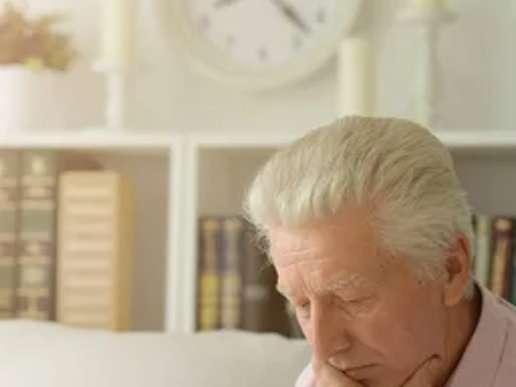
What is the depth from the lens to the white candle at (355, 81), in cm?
288.5
